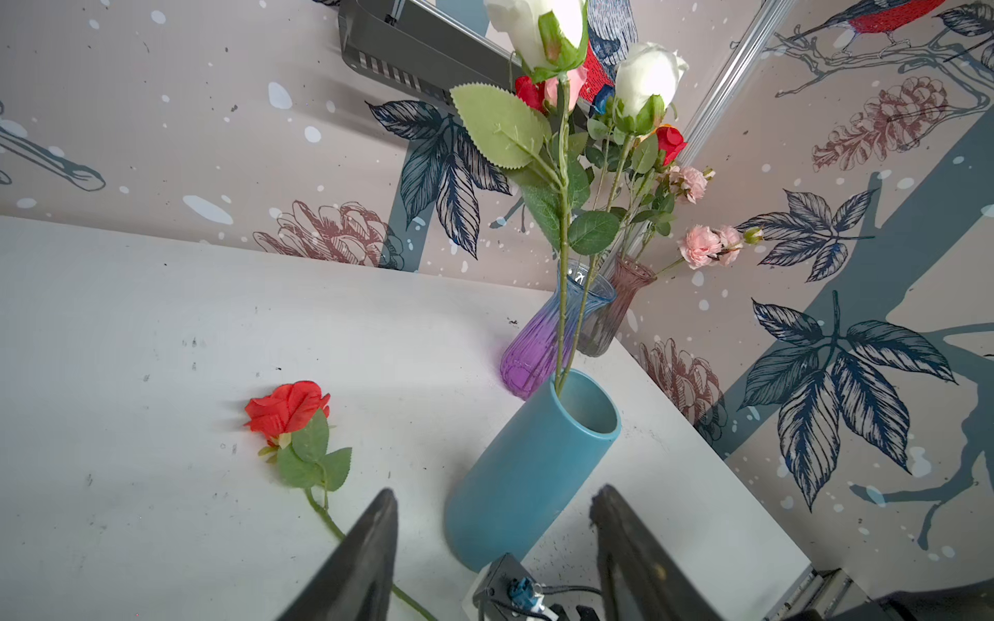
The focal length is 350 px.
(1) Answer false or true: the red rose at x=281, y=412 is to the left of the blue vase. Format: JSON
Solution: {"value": "true"}
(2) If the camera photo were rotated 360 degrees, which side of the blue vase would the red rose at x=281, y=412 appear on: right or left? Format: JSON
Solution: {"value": "left"}
